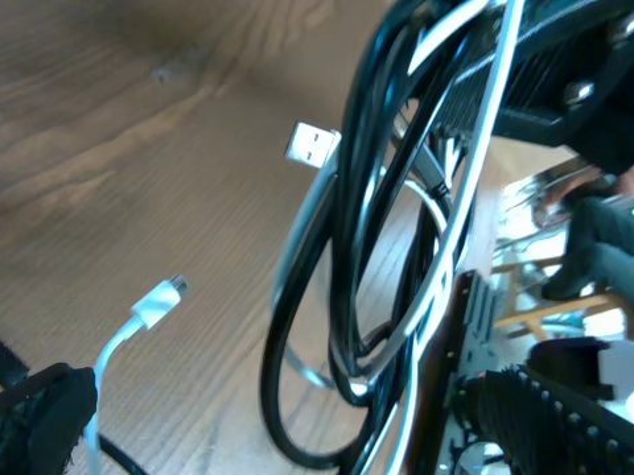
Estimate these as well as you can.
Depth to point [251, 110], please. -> 0.444 metres.
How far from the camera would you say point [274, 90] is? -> Approximately 0.479 metres.
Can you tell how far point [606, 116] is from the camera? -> Its depth is about 0.146 metres.
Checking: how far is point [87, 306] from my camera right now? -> 0.273 metres from the camera.
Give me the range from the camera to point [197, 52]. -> Point [197, 52] sits about 0.419 metres away.
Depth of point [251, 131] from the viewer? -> Roughly 0.433 metres from the viewpoint.
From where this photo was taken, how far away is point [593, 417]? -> That's 0.072 metres.
